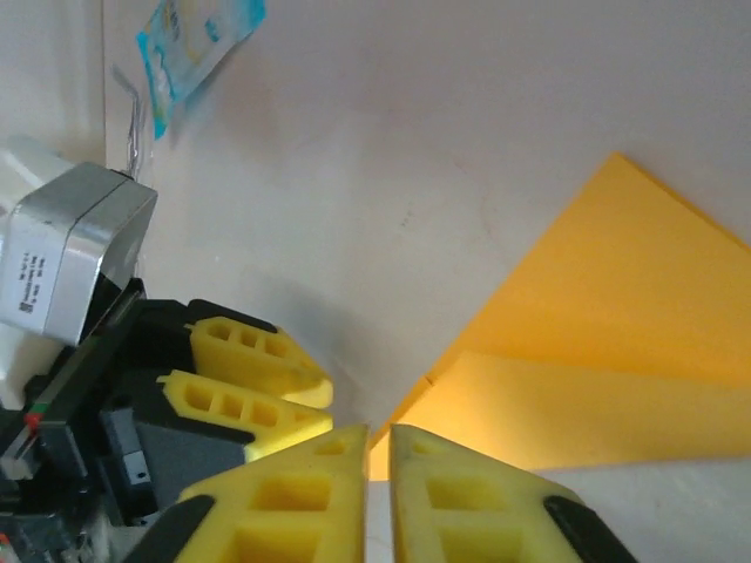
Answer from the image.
Operator: Relative to the gripper, is the paper plane at (610, 329) on the left? Yes or no?
Robot: no
Operator: Along the gripper's forward direction, how far do the fingertips have left to the paper plane at (610, 329)? Report lengths in cm. Round it. Spell it out.
Robot: four centimetres
